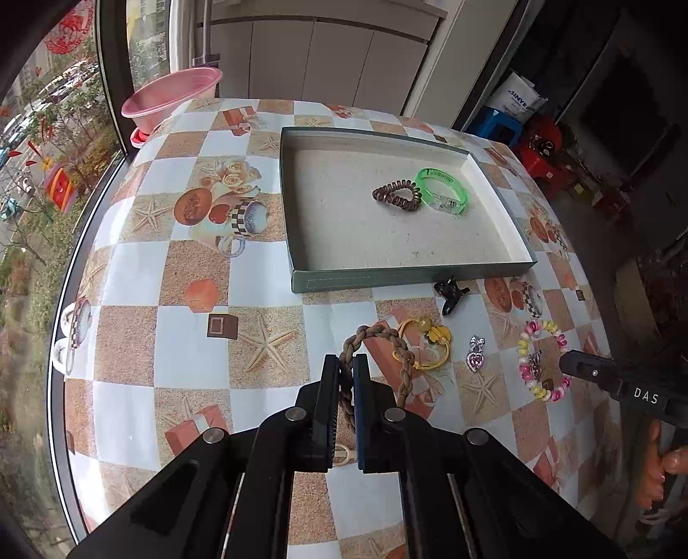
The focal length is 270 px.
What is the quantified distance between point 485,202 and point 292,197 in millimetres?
277

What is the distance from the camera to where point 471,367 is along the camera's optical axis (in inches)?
8.75

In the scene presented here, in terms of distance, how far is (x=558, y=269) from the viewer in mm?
332

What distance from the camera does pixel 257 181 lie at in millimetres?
266

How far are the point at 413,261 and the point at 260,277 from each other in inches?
5.79

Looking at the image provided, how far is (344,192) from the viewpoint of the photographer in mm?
282

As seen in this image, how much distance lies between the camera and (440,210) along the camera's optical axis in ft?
1.00

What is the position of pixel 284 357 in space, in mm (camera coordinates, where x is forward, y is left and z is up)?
(196, 48, -49)

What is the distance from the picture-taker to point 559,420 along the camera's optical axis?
0.719ft

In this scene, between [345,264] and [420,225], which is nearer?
[345,264]

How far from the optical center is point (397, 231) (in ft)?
0.89

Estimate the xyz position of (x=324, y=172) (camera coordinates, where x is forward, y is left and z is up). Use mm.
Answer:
(292, 26, 145)

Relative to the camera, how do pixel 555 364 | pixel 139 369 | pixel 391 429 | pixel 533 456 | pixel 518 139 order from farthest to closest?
pixel 518 139 > pixel 555 364 > pixel 533 456 > pixel 139 369 > pixel 391 429

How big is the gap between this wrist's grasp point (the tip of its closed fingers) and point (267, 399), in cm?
8.7

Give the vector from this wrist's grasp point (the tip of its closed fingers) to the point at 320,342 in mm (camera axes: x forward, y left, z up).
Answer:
(78, 20, -4)

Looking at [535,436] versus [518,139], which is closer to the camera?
[535,436]

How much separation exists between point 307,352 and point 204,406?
0.302 ft

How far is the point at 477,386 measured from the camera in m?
0.22

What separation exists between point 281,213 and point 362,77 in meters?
1.32

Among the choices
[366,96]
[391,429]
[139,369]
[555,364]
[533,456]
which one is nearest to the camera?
[391,429]

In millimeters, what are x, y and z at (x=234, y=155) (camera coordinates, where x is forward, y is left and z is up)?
(274, 139, 171)

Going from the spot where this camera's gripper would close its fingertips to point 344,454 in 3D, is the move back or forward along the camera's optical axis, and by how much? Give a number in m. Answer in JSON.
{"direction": "forward", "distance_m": 0.042}

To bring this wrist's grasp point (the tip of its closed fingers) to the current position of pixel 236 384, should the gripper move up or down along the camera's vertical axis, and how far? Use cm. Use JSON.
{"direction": "down", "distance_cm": 3.2}

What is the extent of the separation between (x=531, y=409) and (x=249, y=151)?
0.45m

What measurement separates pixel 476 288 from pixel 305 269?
0.18m

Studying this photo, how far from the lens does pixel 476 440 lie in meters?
0.06

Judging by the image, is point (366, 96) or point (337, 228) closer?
point (337, 228)
